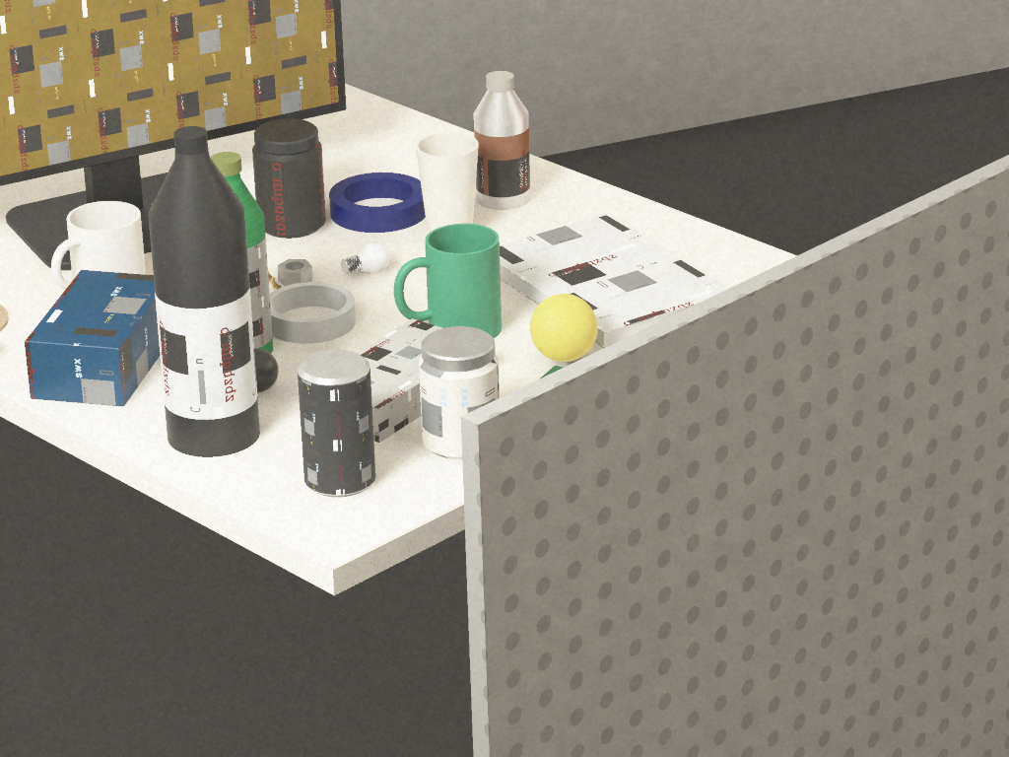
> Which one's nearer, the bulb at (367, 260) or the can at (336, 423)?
the can
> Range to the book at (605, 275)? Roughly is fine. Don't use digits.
three hundred twenty-nine centimetres
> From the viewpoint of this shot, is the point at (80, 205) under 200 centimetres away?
no
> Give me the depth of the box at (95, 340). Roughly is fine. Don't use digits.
three hundred nine centimetres
